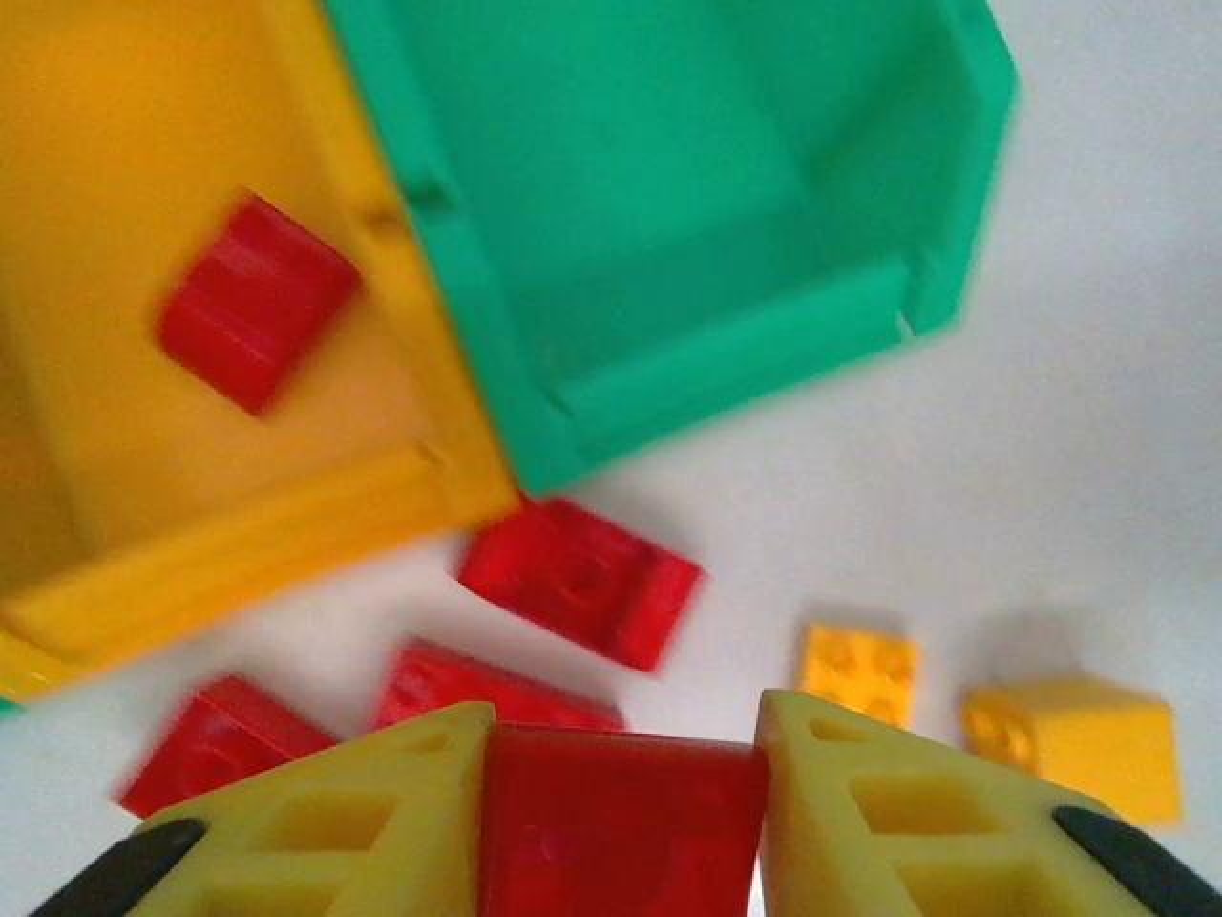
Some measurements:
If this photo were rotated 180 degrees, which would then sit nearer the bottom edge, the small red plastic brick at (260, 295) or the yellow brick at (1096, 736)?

the small red plastic brick

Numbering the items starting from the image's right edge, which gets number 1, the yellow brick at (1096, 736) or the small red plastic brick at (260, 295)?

the yellow brick

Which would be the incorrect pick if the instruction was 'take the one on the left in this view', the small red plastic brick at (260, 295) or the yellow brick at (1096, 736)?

the yellow brick

